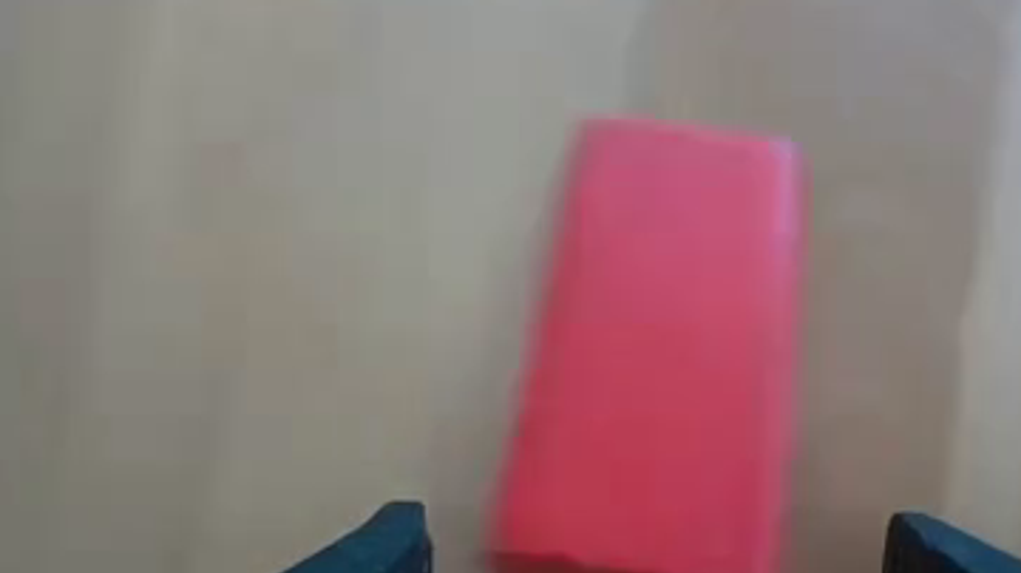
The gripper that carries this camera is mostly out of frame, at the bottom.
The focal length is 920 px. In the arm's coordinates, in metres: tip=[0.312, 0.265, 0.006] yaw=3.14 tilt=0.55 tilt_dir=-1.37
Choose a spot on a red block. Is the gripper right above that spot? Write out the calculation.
Red block: pixel (656, 381)
Spot straight below the gripper: (656, 549)
Error right in the image ≈ 0.001 m
Error up in the image ≈ 0.018 m
Image right, in the arm's axes = (cos(yaw), sin(yaw)) = (cos(3.14), sin(3.14)) = (-1.000, 0.002)
Image up, in the arm's axes = (-sin(yaw), cos(yaw)) = (-0.002, -1.000)
Move = error right × image right + error up × image up = 0.001 × (-1.000, 0.002) + 0.018 × (-0.002, -1.000) = (-0.001, -0.018) m
Target = tip + move = (0.312, 0.265) + (-0.001, -0.018) = (0.311, 0.247) m
Distance to move = √((-0.001)² + (-0.018)²) = 0.018 m
Lined up (within 0.02 m)? 0.018 < 0.02, so yes
